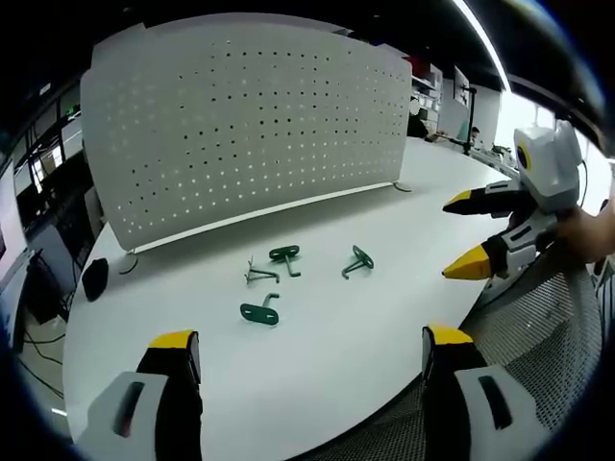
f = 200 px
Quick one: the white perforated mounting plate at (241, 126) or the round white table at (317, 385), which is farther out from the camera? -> Probably the white perforated mounting plate.
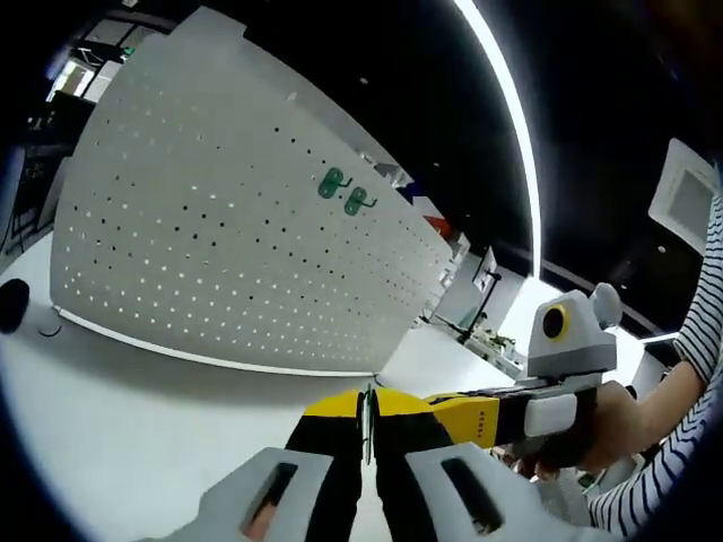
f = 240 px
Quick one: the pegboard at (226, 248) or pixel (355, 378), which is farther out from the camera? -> Probably pixel (355, 378).
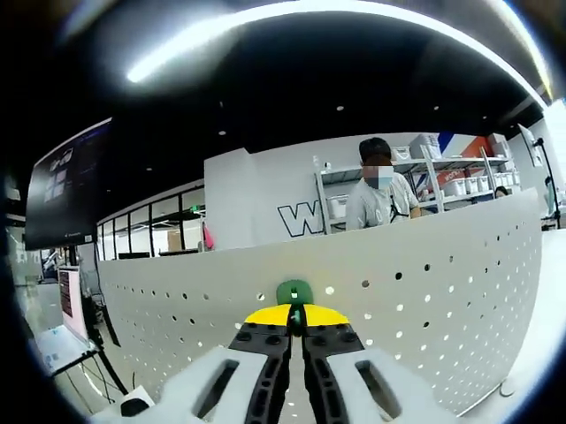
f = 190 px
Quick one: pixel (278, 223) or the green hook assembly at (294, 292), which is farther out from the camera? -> Probably pixel (278, 223).
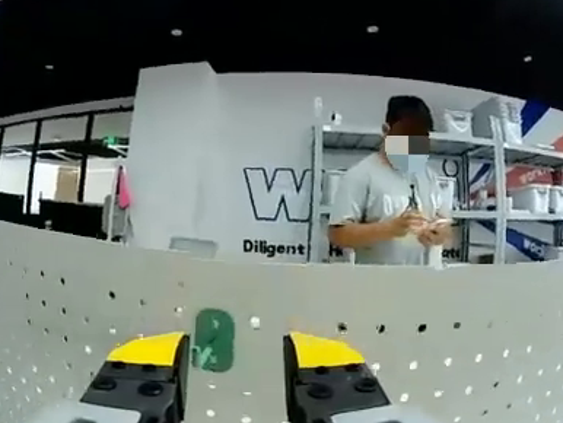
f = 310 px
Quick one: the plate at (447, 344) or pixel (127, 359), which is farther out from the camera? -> Probably the plate at (447, 344).
